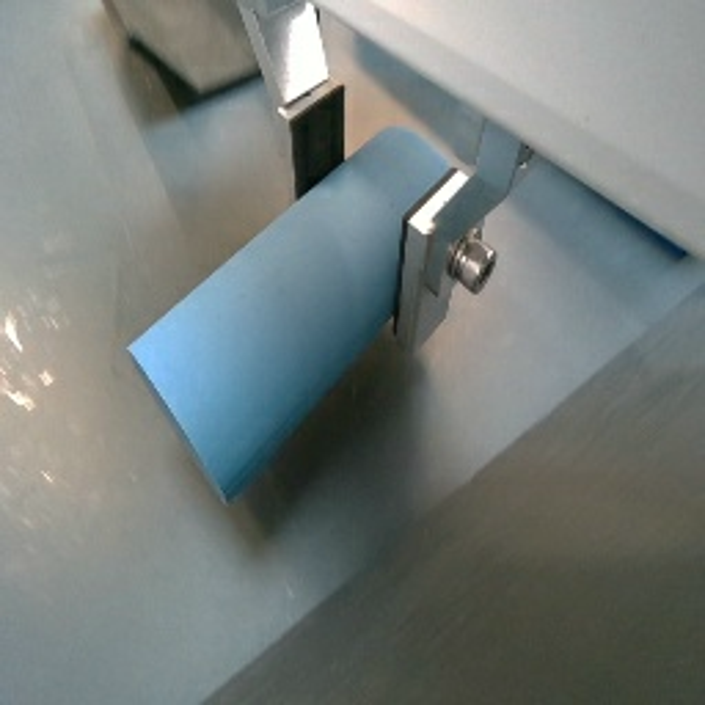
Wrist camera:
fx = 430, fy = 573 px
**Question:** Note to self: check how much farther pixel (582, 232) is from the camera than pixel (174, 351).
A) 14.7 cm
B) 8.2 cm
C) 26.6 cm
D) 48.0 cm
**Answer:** B

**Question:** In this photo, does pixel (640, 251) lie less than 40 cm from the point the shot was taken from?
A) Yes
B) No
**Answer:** A

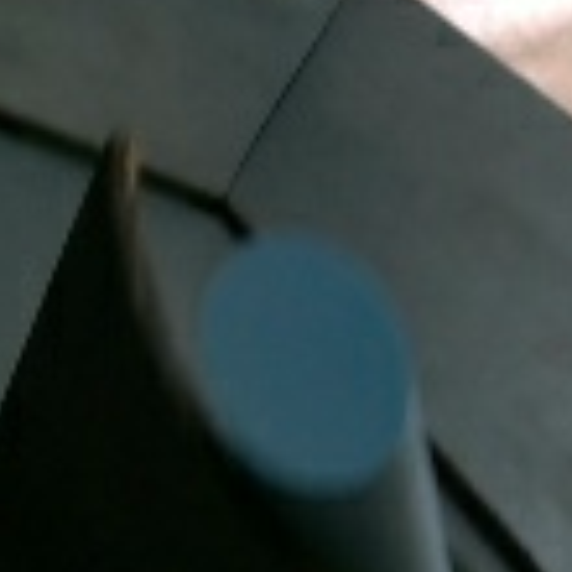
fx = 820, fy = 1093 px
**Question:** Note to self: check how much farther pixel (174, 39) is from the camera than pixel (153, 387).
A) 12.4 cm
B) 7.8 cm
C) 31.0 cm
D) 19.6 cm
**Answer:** C

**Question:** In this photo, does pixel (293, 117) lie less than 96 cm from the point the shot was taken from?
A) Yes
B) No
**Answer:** A

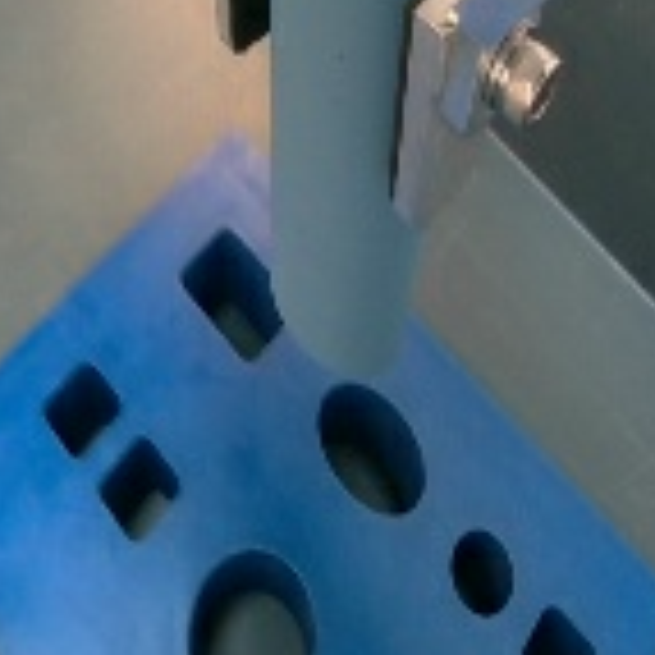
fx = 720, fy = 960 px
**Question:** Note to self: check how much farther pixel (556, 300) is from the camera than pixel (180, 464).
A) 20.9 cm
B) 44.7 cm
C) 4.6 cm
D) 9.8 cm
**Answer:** D

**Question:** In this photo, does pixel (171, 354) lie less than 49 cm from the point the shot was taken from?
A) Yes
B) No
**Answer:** A

